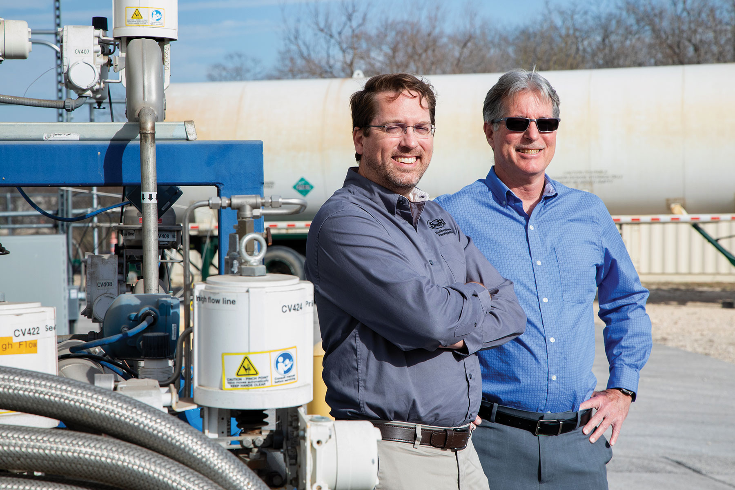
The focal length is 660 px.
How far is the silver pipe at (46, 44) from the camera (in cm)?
321.3
